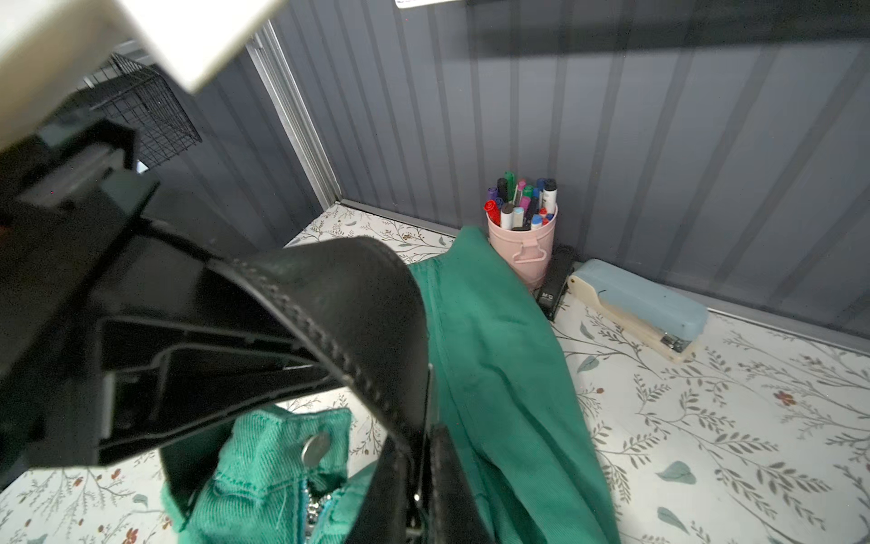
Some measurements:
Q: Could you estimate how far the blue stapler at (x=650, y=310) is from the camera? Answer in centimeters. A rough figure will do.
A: 35 centimeters
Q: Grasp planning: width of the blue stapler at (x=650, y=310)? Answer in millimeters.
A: 64 millimeters
